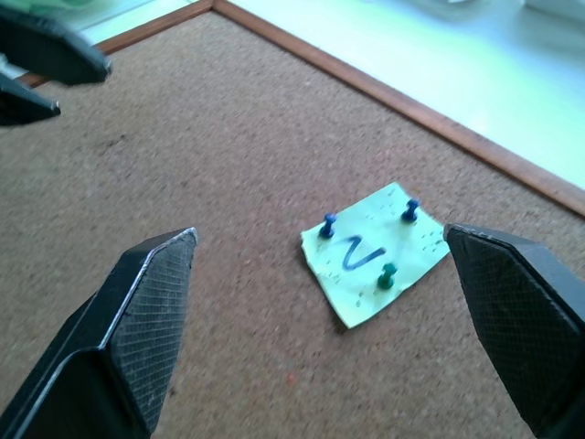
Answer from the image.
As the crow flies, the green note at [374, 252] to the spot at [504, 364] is 109 millimeters.
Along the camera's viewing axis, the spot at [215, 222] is 194 millimeters out.
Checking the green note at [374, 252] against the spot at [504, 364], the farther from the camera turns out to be the green note at [374, 252].
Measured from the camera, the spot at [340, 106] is 247 millimeters away.
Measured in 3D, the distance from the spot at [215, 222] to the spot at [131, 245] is 45 millimeters.
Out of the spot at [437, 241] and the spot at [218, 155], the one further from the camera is the spot at [218, 155].
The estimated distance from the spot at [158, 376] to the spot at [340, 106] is 216 millimeters.
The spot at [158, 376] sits 72 millimeters from the camera.
